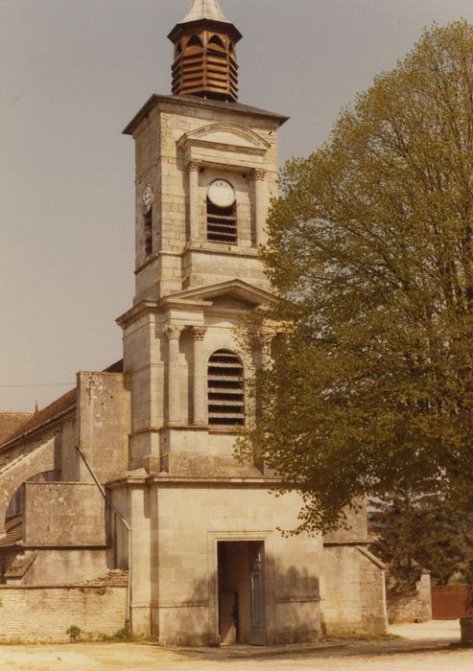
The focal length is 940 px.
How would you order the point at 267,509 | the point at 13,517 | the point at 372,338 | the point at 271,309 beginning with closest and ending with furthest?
the point at 372,338 < the point at 271,309 < the point at 267,509 < the point at 13,517

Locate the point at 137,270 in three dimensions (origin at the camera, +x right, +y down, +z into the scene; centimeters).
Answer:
(-303, -199, 2897)

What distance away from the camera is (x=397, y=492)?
21.0 m

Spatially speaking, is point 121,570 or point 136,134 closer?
point 121,570

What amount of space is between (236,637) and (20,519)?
7.88 m

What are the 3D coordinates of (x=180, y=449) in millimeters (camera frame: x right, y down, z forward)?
(-1498, 3061, 25406)

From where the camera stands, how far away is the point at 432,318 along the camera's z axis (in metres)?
18.6

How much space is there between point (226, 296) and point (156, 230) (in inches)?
117

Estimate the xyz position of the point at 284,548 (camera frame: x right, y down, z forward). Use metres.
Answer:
(1.32, 5.86, 25.92)

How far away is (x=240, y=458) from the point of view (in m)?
20.7

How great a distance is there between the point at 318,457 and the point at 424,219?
517 cm

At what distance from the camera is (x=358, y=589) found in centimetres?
2728

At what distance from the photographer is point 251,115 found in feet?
94.9

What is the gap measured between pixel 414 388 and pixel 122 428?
11.4 metres

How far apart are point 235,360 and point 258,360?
724 millimetres

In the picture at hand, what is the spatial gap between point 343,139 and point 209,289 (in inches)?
285

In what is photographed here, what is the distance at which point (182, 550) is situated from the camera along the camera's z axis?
24609 millimetres

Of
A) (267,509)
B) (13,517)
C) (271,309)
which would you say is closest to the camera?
(271,309)

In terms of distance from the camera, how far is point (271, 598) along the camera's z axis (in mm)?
25422

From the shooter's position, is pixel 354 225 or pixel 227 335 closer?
pixel 354 225

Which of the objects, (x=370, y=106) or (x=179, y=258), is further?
(x=179, y=258)

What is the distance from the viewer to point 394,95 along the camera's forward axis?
2011 centimetres

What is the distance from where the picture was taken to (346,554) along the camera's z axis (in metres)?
27.5
